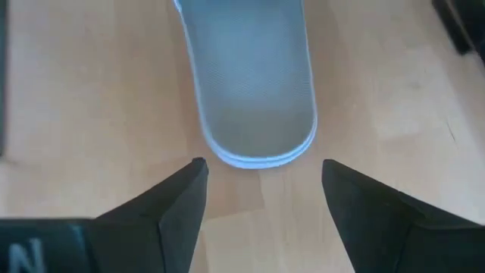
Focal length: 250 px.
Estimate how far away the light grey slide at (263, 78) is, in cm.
19.2
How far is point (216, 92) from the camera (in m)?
0.185
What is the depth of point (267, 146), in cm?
17.5
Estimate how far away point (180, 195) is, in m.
0.071
